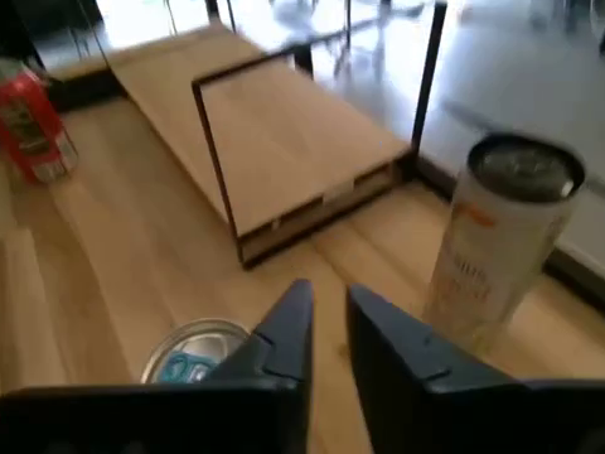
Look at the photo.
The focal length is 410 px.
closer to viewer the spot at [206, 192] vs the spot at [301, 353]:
the spot at [301, 353]
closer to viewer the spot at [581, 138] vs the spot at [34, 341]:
the spot at [34, 341]
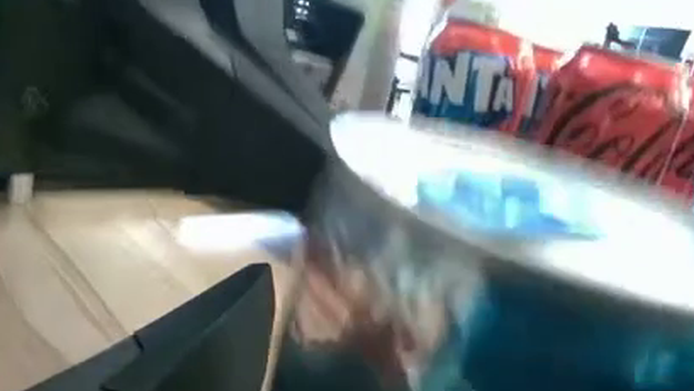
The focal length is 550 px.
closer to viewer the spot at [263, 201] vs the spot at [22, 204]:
the spot at [263, 201]
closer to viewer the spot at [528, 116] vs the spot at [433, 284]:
the spot at [433, 284]
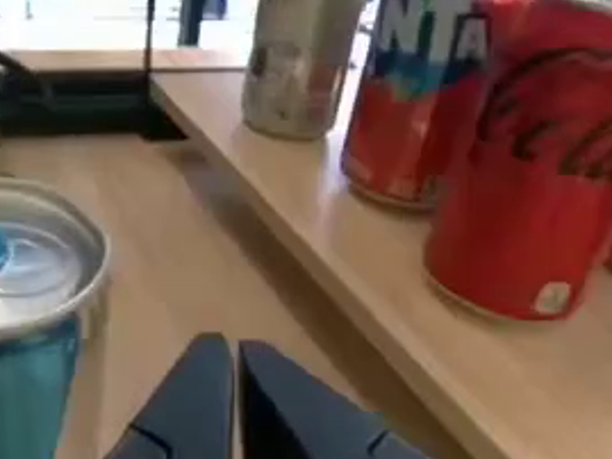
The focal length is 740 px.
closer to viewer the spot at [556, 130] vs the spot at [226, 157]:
the spot at [556, 130]
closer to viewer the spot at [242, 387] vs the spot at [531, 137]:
the spot at [242, 387]
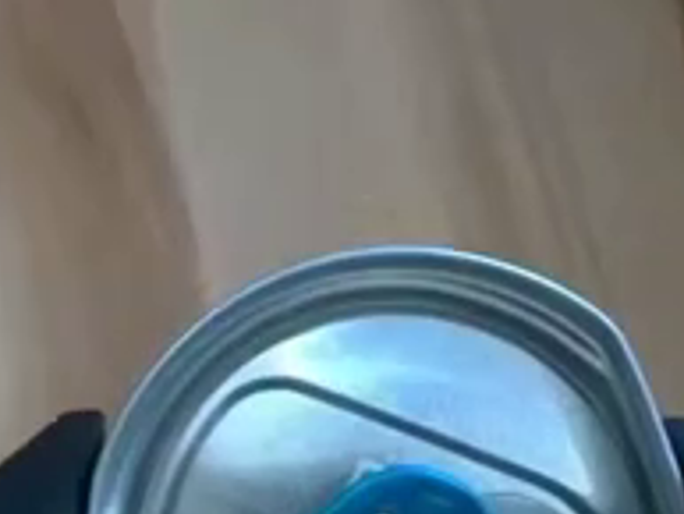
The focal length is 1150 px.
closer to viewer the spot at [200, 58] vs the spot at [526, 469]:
the spot at [526, 469]
